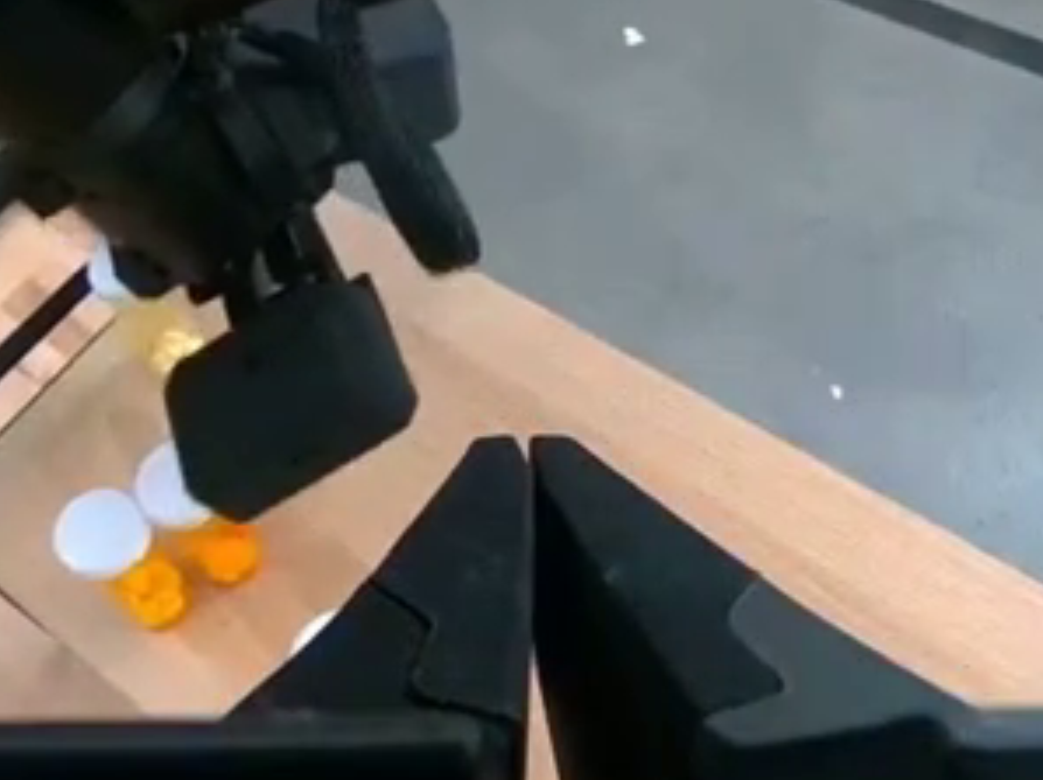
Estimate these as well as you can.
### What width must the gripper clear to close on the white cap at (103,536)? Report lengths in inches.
1.0

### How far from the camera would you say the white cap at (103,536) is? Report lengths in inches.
12.9

